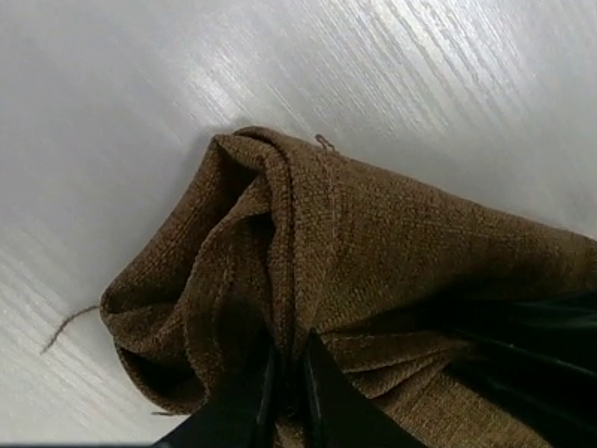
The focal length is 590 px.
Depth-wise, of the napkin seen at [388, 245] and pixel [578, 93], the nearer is the napkin seen at [388, 245].
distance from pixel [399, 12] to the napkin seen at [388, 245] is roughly 5.7cm
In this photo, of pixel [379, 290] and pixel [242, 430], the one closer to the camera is pixel [242, 430].
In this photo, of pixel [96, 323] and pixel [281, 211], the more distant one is pixel [96, 323].
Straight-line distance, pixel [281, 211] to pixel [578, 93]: 9.6cm.
